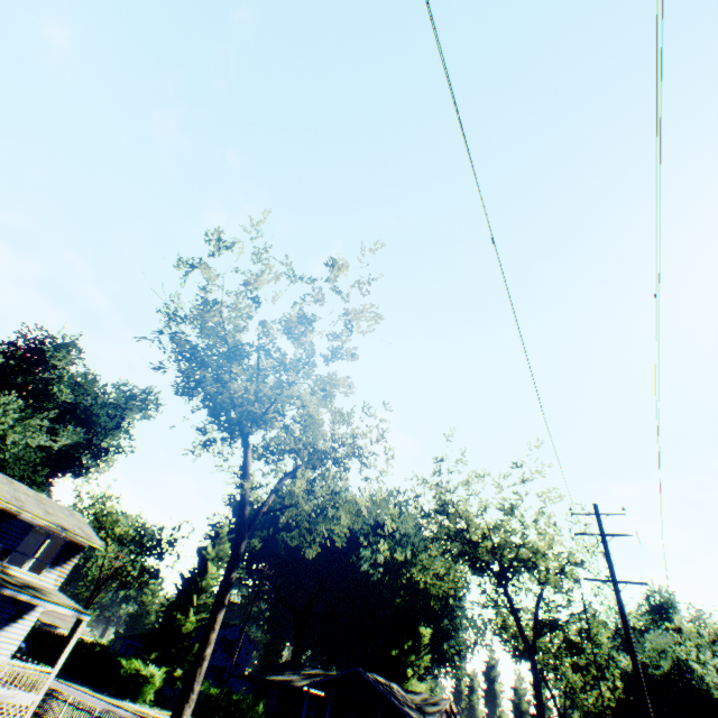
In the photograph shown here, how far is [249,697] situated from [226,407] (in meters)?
27.2

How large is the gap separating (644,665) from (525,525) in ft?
126

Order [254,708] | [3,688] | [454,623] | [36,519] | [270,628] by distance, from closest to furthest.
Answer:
[3,688]
[36,519]
[254,708]
[454,623]
[270,628]

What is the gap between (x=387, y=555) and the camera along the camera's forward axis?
54.4 meters

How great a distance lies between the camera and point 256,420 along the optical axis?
738 inches

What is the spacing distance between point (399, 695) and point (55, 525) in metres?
33.8

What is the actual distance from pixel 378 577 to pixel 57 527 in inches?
1717

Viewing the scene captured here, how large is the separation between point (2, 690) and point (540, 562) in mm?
37249

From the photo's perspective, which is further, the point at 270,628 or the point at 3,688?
the point at 270,628

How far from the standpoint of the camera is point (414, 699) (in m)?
36.2

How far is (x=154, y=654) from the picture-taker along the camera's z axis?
38.5 meters

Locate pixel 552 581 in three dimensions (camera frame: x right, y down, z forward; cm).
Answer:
(1733, 1995, 3216)

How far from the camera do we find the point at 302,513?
1739cm

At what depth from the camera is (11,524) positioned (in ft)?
70.4

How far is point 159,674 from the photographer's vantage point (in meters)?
36.0

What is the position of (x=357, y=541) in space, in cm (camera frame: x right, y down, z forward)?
(-28, 3047, 6000)

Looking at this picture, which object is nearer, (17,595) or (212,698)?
(17,595)

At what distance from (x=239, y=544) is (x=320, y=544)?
51.5m

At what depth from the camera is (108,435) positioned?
3991 cm

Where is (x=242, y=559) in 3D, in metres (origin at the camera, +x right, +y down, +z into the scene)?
(-22.05, 38.04, 68.19)

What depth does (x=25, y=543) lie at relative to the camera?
25.5 meters

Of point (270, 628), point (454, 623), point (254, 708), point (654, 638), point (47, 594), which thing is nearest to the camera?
point (47, 594)

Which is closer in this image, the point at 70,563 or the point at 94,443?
the point at 70,563
